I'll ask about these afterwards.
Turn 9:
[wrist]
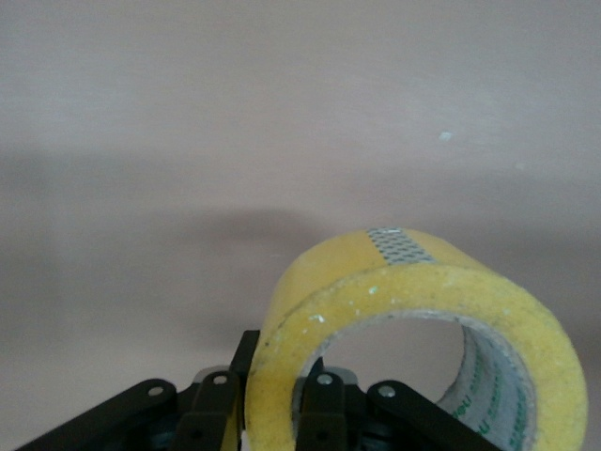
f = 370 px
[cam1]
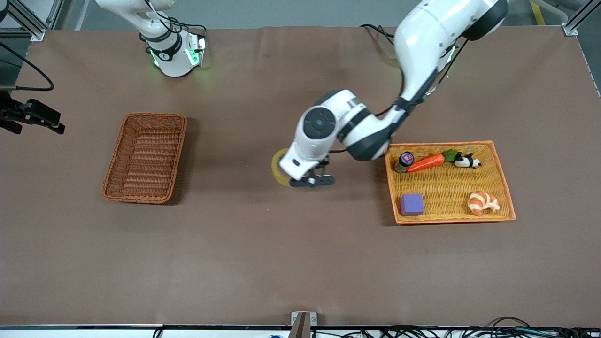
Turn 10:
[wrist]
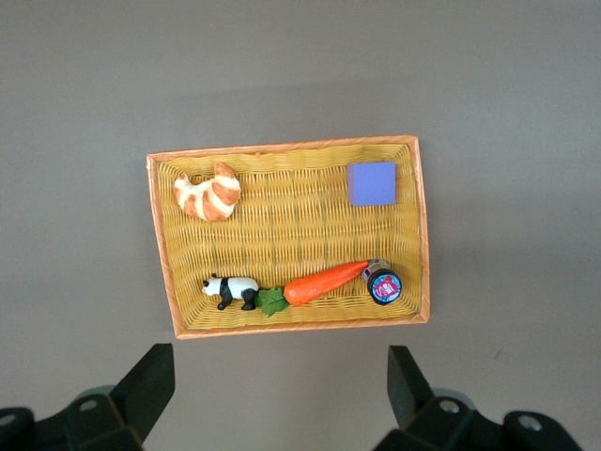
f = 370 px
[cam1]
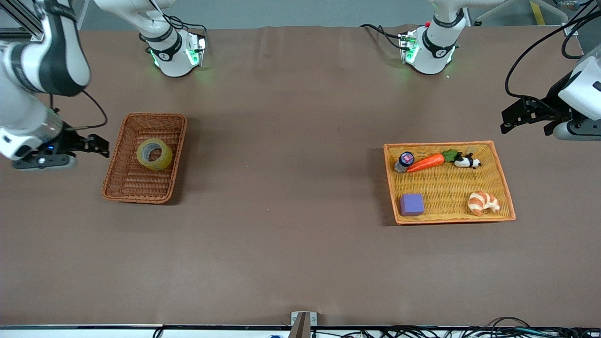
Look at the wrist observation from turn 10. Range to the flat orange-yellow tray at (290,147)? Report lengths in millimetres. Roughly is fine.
527 millimetres
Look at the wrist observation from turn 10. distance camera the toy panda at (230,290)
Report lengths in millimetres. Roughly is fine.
582 millimetres
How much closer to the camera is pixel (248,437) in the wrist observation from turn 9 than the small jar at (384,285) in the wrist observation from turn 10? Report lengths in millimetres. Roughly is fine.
399 millimetres
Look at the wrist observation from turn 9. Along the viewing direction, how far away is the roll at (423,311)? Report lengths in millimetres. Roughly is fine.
111 millimetres
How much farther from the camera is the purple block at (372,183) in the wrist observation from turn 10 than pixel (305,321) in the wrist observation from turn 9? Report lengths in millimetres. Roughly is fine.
409 millimetres
